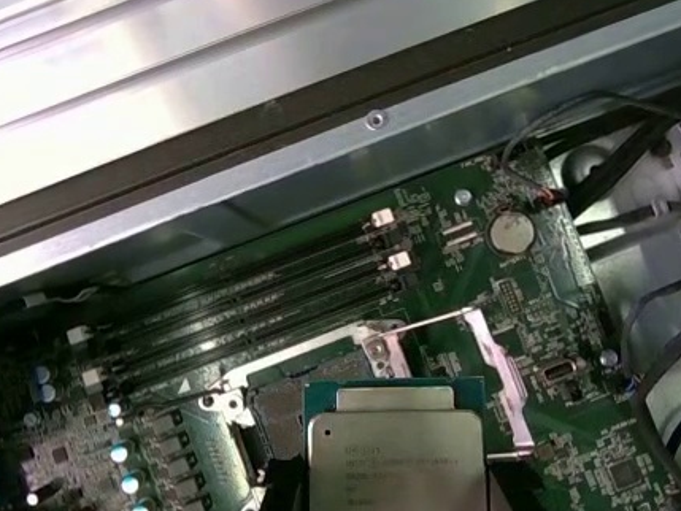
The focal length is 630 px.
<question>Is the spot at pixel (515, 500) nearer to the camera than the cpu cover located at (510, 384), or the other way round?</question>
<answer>The spot at pixel (515, 500)</answer>
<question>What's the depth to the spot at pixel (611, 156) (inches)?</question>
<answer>About 11.9in</answer>
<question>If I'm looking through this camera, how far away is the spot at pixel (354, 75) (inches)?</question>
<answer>About 6.0in</answer>
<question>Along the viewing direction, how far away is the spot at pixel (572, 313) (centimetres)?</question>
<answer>About 29.1cm</answer>
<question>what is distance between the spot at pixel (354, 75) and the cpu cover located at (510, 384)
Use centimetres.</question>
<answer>About 18.9cm</answer>
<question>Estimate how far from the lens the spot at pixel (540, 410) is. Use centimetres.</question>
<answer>About 29.0cm</answer>
